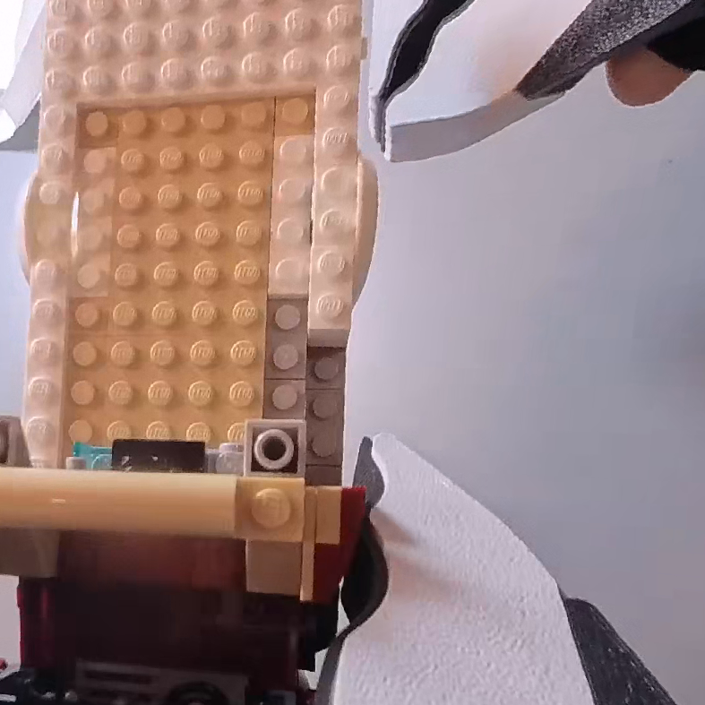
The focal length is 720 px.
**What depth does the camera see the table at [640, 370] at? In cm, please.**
23.5 cm, roughly.

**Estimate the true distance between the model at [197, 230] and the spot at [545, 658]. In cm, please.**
approx 10.0 cm

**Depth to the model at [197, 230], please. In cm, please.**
Maybe 14.7 cm.

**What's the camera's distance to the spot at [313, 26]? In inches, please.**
It's roughly 6.0 in from the lens.

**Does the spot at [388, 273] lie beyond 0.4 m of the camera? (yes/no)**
no

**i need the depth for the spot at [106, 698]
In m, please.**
0.103 m from the camera.

